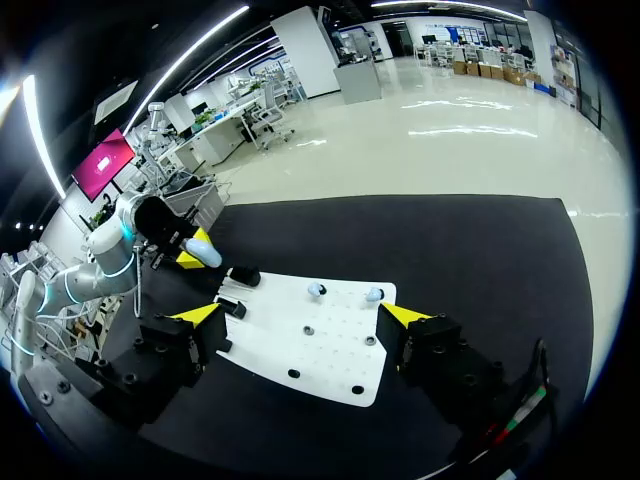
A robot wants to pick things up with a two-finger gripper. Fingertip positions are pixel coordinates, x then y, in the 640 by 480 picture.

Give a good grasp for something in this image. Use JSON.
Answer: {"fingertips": [[364, 296], [388, 309]]}

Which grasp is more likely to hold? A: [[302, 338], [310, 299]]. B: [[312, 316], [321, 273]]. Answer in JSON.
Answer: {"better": "B", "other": "finger_hits_object"}

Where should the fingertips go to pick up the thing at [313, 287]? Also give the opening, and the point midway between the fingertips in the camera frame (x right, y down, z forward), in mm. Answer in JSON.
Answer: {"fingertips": [[313, 312], [327, 276]], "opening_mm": 55, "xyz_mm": [16, 82, 279]}

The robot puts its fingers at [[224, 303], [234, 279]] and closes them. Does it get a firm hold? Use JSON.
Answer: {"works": false, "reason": "finger_hits_object"}

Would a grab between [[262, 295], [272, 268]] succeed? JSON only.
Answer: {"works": false, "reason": "slips"}

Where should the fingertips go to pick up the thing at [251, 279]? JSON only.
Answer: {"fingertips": [[241, 297], [257, 263]]}

